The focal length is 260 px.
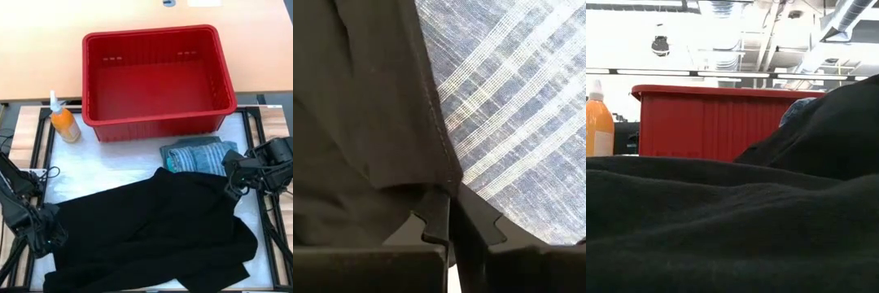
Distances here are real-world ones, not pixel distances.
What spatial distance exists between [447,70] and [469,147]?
5.0 centimetres

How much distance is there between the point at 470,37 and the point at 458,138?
6.1 cm

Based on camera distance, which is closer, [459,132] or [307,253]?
[307,253]

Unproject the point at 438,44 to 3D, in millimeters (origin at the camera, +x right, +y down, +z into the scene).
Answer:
(-1, -60, 156)

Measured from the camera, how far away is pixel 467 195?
90mm

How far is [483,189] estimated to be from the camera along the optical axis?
181mm

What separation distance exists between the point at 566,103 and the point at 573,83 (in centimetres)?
1.2

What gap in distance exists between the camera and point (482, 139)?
0.552 ft

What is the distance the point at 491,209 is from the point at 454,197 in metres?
0.014

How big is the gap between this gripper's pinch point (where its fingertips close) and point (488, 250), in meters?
0.050

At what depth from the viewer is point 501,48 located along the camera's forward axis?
153 millimetres

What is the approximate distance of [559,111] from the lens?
0.158 meters

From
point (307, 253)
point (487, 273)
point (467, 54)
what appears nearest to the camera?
point (307, 253)

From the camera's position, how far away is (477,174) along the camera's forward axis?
178mm

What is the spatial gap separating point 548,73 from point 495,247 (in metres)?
0.125

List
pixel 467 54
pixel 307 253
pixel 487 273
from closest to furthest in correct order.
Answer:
pixel 307 253 < pixel 487 273 < pixel 467 54

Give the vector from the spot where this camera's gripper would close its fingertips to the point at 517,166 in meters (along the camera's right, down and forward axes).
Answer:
(0.045, -0.006, 0.060)

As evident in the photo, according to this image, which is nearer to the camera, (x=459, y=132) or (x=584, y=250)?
(x=584, y=250)

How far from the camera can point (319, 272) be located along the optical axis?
0.111ft

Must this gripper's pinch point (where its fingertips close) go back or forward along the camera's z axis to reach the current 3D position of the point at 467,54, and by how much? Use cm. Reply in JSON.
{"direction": "forward", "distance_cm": 4.6}

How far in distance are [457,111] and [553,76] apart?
0.191 feet

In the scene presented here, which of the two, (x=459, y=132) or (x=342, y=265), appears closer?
(x=342, y=265)

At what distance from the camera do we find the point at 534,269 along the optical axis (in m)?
0.042

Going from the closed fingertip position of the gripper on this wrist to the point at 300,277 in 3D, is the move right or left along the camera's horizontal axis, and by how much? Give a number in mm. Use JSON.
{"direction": "left", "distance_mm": 22}

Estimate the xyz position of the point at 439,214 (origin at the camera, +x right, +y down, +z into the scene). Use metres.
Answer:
(0.000, 0.019, 0.075)

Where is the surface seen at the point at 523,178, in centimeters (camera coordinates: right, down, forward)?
(5.3, 2.0, 17.1)

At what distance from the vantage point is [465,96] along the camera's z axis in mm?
161
